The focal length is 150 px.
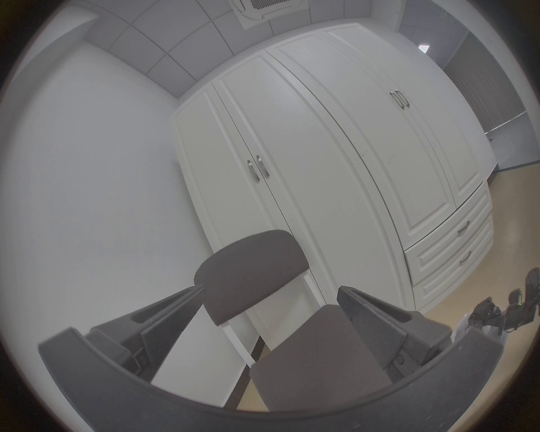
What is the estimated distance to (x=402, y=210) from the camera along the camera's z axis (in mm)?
473

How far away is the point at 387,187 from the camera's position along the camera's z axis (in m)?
0.487

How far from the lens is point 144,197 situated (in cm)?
67.5

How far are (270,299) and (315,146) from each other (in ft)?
2.324

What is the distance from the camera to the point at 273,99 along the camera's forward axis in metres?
0.590

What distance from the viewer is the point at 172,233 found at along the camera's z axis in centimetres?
76.5

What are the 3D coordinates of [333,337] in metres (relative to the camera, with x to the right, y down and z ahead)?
(0.177, 0.333, 0.312)

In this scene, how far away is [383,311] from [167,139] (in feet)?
5.266

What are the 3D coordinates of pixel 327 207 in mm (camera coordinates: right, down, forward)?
(228, -35, 555)

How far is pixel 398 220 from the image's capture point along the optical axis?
479 mm

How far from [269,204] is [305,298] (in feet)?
1.467

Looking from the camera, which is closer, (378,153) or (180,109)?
(378,153)

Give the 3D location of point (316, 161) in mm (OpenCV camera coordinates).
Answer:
(189, -224, 558)

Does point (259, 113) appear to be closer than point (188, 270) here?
Yes

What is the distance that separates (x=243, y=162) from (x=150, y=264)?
25.91 inches

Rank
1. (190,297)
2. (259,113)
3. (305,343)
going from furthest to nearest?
1. (259,113)
2. (305,343)
3. (190,297)

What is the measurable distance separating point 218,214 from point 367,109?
0.854m

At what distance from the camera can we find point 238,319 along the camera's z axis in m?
0.852

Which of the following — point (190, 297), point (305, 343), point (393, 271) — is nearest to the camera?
point (190, 297)

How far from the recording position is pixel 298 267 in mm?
509

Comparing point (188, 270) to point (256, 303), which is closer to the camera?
point (256, 303)

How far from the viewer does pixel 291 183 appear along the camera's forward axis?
0.587 m

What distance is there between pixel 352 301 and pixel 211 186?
0.727m
